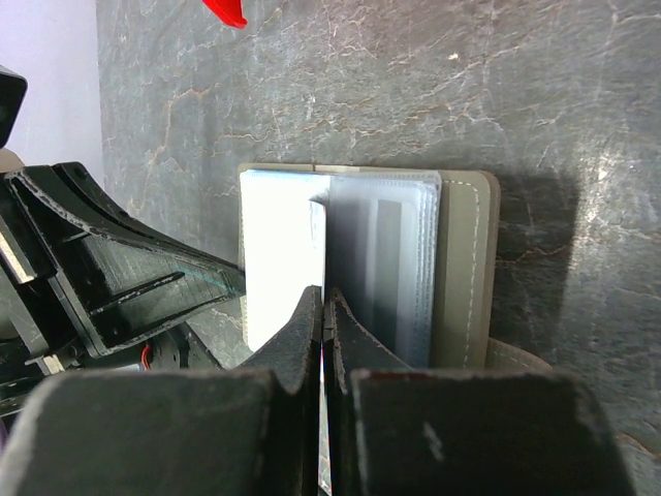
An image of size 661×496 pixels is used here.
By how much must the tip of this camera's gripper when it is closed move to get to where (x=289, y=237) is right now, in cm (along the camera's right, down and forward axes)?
(-1.6, -2.3, 3.5)

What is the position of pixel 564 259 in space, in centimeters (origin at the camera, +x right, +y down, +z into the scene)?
(6.1, 0.3, 10.3)

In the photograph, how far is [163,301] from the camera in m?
0.21

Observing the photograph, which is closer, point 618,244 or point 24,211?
point 618,244

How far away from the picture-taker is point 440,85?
127 mm

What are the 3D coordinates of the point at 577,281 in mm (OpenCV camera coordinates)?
(63, 8, 101)

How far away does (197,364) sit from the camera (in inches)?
12.48

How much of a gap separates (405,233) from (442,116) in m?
0.04

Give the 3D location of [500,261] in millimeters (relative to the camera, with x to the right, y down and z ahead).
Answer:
(50, 4, 117)

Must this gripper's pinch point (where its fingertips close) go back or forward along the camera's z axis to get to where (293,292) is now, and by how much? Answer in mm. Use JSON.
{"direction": "forward", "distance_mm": 37}

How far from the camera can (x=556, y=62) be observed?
10.0cm

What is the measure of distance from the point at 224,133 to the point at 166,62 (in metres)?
0.12

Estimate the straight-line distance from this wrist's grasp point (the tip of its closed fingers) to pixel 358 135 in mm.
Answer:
64

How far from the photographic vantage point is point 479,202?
4.22 inches

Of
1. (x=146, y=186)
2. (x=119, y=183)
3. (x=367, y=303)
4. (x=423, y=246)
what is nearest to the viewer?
(x=423, y=246)

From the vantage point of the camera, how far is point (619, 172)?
92 mm

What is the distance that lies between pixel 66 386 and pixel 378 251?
106 mm

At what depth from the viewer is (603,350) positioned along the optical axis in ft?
0.32

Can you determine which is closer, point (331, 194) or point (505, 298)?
point (505, 298)

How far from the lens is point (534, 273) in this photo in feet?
0.36

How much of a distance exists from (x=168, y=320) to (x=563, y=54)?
20.4 centimetres

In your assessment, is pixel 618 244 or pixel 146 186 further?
pixel 146 186

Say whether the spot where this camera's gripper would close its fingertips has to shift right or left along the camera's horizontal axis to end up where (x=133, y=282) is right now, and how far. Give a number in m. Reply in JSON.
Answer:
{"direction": "left", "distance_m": 0.099}

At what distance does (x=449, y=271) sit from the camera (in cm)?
11.3

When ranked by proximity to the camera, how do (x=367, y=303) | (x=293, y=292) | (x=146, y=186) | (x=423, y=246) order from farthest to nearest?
1. (x=146, y=186)
2. (x=293, y=292)
3. (x=367, y=303)
4. (x=423, y=246)

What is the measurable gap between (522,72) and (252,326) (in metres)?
0.17

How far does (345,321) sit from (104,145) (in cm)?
52.7
